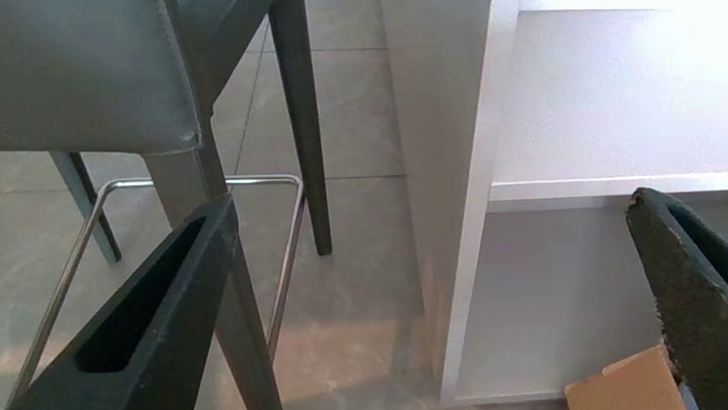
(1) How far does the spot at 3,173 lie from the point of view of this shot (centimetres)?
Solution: 118.4 centimetres
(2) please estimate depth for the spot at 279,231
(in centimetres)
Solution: 101.8 centimetres
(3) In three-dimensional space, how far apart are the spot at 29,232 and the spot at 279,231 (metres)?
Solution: 0.472 metres
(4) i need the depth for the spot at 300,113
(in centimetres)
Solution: 77.2 centimetres
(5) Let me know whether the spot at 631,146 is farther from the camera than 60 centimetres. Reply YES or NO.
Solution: NO
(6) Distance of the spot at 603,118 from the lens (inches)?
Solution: 18.8 inches
